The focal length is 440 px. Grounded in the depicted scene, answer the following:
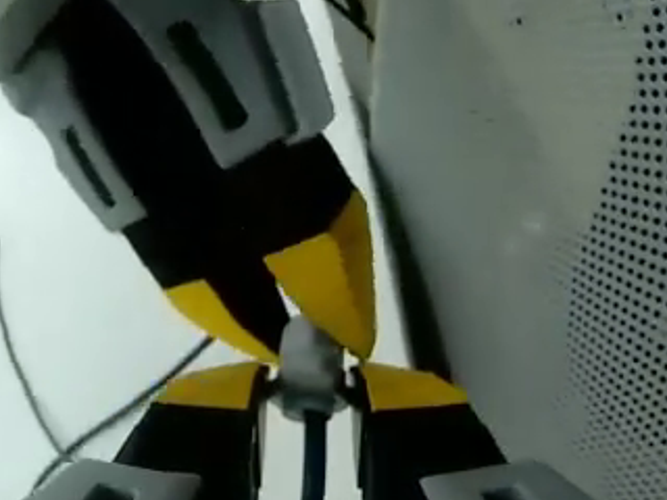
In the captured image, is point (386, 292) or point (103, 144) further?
point (386, 292)

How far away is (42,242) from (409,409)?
49.1 cm

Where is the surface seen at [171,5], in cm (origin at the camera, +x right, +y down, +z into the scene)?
(-3.2, -4.7, 7.3)

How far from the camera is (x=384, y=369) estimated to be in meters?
0.11

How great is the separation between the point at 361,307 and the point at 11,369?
18.06 inches

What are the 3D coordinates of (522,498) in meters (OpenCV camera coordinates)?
(0.029, 0.040, 0.057)

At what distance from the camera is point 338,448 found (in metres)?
0.24

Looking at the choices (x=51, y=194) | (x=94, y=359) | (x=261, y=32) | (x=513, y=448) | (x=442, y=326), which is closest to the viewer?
(x=261, y=32)

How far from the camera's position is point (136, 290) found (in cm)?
34.7

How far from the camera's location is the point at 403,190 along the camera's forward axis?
0.927 ft

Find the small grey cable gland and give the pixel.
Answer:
[305,361]

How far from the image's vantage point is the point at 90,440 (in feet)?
1.00

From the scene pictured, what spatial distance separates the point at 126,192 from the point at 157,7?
51 millimetres

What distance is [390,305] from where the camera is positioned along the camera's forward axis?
0.27 meters

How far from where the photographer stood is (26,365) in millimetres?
367

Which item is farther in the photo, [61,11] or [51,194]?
[51,194]

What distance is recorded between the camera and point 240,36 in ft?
0.24

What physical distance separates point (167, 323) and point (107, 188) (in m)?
0.23
